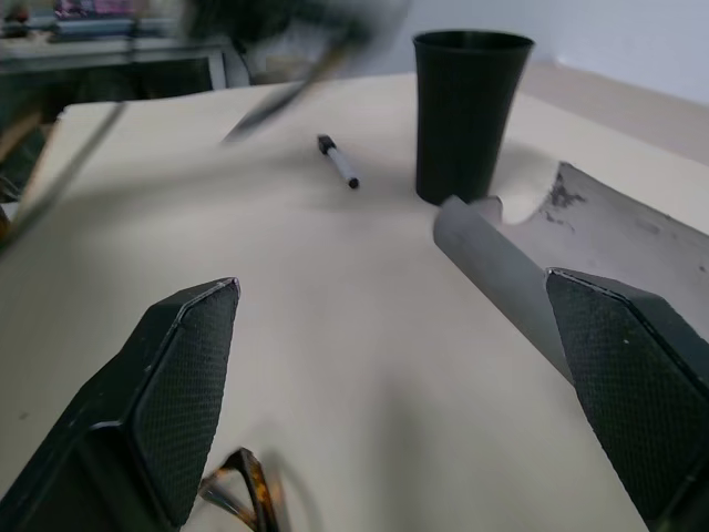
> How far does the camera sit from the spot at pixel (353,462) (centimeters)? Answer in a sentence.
It's roughly 17.0 cm from the lens.
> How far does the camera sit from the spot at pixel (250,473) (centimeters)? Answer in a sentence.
It's roughly 15.8 cm from the lens.
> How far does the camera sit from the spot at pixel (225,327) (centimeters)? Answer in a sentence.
It's roughly 9.0 cm from the lens.
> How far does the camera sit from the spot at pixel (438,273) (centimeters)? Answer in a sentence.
It's roughly 27.3 cm from the lens.
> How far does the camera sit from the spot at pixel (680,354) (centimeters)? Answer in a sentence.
It's roughly 6.2 cm from the lens.
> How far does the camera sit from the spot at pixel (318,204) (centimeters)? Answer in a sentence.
It's roughly 34.5 cm from the lens.
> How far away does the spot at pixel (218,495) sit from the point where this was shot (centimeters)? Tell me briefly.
15.9 cm from the camera.
